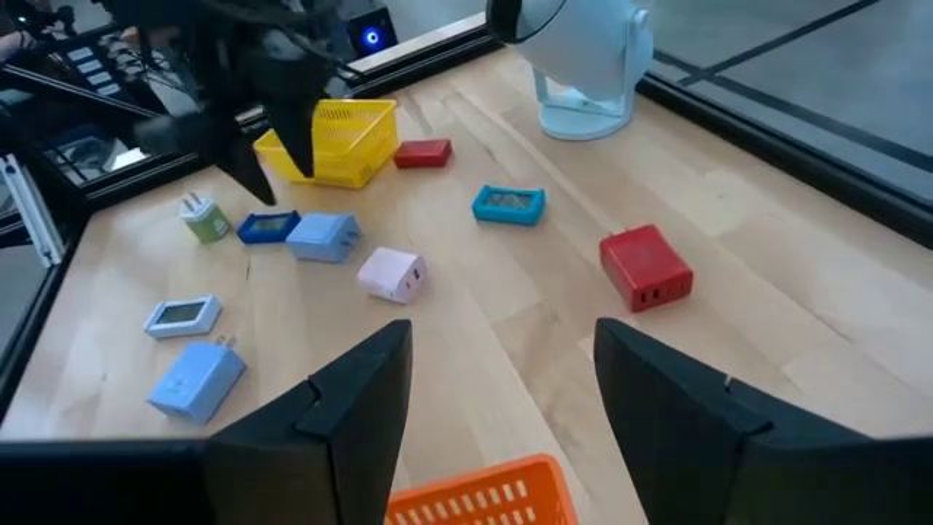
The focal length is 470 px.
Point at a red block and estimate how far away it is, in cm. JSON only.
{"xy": [646, 269], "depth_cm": 33.8}
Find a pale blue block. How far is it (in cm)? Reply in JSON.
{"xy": [193, 388], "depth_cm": 35.6}
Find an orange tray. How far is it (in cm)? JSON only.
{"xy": [513, 493], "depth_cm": 23.7}
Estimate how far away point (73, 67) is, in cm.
165.0
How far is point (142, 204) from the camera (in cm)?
66.0
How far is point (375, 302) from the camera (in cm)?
41.4
